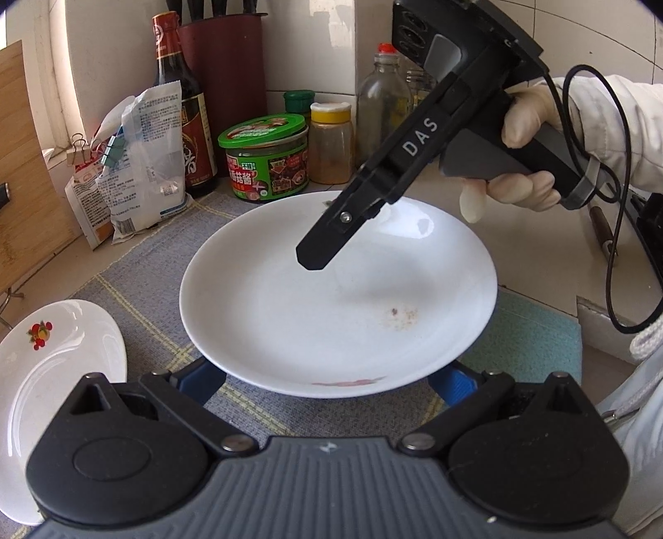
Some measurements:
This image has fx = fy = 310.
How far is the grey mat located at 149,282 from where the picture was taken? Answer in a sentence. The camera is 9.7 inches from the grey mat located at 149,282.
Give me the depth of the point at 88,284. Tell me briefly. Around 9.7 inches.
How far does the white plate located at 331,315 lie from the point of view of this shot? Answer in a sentence. The camera is 7.0 inches from the white plate located at 331,315.
